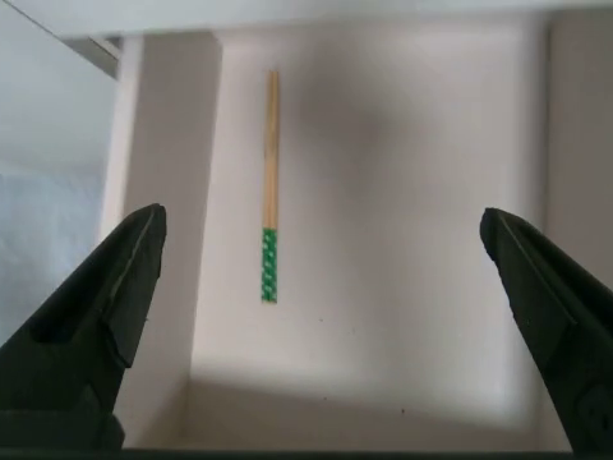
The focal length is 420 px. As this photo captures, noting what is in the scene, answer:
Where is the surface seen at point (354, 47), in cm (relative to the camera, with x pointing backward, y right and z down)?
(-41.3, 4.7, -18.1)

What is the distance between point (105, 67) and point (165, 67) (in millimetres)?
57

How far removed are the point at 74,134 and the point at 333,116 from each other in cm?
28.1

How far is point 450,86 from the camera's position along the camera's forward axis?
1.311 feet

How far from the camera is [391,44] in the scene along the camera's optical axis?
0.41m

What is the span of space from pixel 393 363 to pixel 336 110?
253mm

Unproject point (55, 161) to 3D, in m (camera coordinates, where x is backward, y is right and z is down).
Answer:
(-0.587, -0.363, -0.099)

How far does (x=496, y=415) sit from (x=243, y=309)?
25.1 cm

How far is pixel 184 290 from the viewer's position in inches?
15.69

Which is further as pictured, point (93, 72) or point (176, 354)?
point (176, 354)

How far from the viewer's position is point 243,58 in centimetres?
43.0

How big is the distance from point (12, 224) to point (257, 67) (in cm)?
91.2

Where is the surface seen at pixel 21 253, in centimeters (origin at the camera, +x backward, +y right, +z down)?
(-100.2, -70.7, 5.9)

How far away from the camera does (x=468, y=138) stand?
0.40 metres

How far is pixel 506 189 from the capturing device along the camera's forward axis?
38.5cm

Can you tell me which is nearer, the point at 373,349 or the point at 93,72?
the point at 93,72

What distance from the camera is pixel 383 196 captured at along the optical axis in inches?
16.04

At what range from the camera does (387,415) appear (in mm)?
385

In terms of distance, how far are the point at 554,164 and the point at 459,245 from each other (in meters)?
0.10

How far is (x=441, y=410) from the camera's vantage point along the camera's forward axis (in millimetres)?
377
